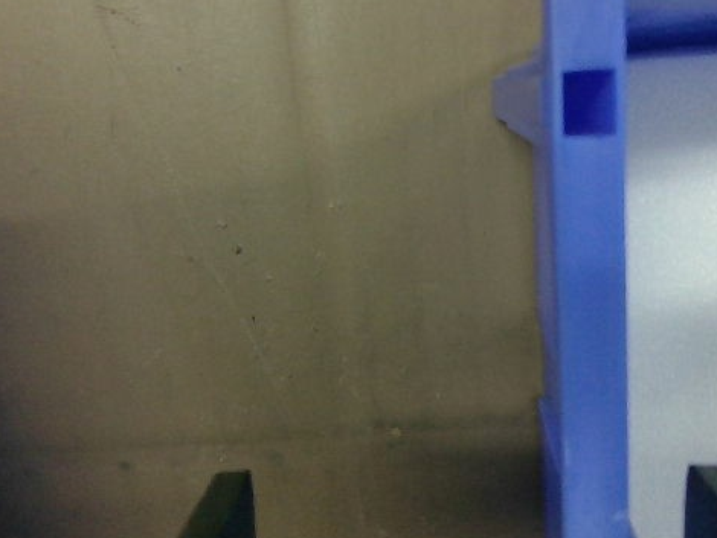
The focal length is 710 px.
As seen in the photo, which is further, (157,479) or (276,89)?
(157,479)

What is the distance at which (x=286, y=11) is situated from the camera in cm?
24.1

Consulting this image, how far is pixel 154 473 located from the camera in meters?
0.290

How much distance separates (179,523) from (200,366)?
6.8 centimetres

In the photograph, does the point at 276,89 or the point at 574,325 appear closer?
the point at 574,325

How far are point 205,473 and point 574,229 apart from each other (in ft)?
0.701

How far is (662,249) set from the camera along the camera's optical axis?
0.769 feet

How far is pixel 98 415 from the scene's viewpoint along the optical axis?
0.939ft

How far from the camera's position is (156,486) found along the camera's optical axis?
0.291 metres

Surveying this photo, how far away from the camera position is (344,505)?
0.283 m

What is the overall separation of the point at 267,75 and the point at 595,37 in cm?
15.7

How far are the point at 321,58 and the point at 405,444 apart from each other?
147 mm

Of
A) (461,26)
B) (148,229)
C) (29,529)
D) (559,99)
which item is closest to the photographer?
(559,99)

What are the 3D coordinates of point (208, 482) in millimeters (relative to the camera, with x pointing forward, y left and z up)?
(288, 59, -84)

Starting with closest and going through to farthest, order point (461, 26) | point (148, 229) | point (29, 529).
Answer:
1. point (461, 26)
2. point (148, 229)
3. point (29, 529)

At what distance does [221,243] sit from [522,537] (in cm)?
16.3

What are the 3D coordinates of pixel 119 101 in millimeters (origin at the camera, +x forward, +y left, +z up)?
(255, 84, 60)

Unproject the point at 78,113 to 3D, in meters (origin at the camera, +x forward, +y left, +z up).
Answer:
(0.258, 0.100, 0.056)

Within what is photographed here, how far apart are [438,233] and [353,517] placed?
4.67 inches

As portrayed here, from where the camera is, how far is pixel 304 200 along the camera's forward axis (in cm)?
25.6

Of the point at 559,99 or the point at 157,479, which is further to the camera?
the point at 157,479

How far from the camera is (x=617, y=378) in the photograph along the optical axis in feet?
0.399

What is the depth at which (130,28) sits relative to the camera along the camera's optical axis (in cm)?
24.9
